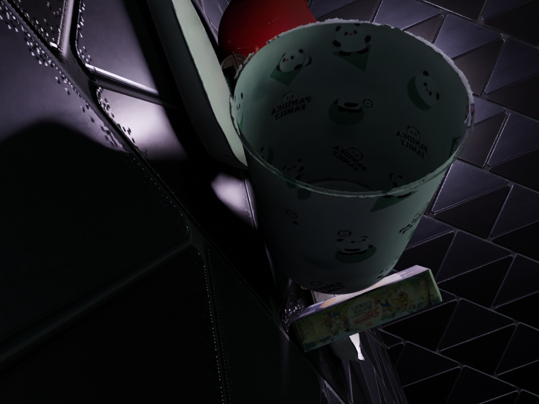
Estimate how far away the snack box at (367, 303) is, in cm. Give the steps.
Edges: (297, 333), (436, 281)
True size ≈ 20.1 cm
Size in the image = √((436 − 297)² + (333 − 281)²) = 148 px
Focal length ≈ 520 px
Distance from the camera = focal length × true size / size in the image = 520 × 20.1 / 148 = 70.6 cm
